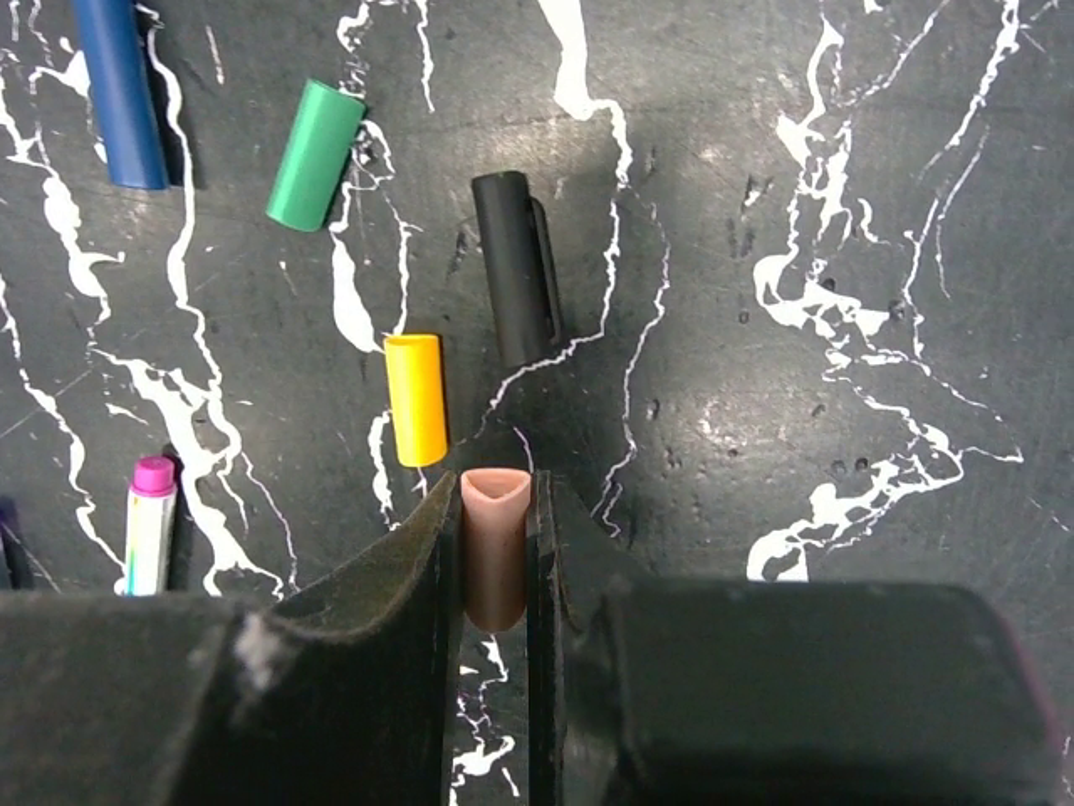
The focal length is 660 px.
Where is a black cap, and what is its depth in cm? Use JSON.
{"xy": [512, 222], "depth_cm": 14.0}
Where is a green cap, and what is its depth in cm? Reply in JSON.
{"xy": [329, 116], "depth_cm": 13.7}
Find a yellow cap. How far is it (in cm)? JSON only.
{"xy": [415, 378], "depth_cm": 15.2}
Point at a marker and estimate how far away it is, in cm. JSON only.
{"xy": [155, 491], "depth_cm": 17.0}
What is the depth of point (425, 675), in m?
0.07
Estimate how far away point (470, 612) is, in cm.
13.0
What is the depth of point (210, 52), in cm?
14.4
